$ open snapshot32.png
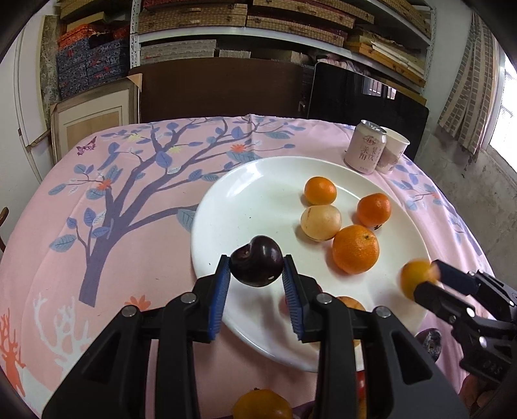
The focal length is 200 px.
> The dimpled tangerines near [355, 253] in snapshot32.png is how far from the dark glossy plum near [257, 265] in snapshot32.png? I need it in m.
0.097 m.
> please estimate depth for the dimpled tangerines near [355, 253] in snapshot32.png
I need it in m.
0.152 m.
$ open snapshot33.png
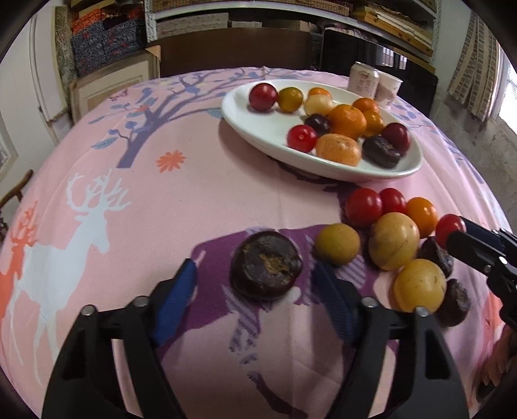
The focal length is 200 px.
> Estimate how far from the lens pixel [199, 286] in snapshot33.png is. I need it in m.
0.114 m.
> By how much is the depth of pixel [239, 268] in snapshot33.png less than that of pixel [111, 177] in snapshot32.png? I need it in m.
0.141 m.
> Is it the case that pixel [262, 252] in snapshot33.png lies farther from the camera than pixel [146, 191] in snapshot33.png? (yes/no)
No.
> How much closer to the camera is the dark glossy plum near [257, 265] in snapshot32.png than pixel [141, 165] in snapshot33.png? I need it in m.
0.076 m.
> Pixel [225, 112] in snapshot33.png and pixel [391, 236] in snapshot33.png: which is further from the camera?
Pixel [225, 112] in snapshot33.png.
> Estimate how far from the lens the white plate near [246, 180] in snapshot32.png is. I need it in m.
0.228 m.
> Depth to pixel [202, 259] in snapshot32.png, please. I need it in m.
0.142 m.
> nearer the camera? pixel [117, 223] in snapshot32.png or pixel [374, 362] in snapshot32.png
Pixel [374, 362] in snapshot32.png.
